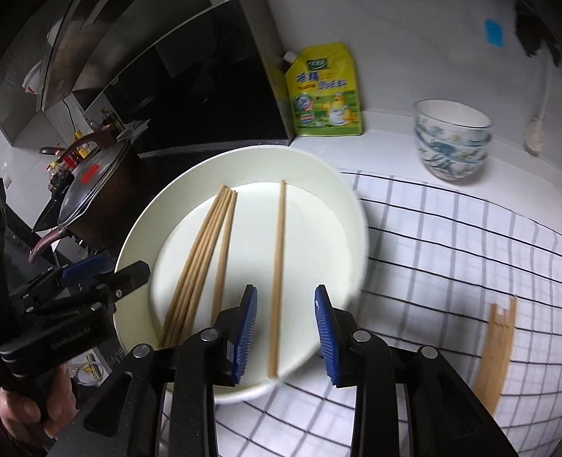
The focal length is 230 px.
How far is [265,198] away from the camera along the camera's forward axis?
298 millimetres

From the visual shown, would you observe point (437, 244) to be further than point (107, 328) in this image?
Yes

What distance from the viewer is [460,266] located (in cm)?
19.4

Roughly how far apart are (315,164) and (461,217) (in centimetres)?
19.6

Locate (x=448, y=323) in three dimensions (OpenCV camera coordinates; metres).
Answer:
(0.168, 0.093, 0.166)

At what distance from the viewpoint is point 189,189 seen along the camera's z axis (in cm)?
31.0

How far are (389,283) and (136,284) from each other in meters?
0.23

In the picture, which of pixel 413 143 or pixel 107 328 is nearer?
pixel 107 328

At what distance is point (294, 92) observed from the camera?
0.36m

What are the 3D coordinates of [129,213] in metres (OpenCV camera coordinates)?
(-0.234, -0.027, 0.292)

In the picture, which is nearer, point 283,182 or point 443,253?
point 443,253

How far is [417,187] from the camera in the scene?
9.92 inches

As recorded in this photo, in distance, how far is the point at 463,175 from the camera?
0.23 metres

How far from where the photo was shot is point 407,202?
0.832ft

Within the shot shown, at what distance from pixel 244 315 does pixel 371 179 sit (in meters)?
0.26

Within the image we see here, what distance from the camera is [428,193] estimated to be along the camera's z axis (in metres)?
0.24

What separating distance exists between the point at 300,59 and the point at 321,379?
0.46 meters
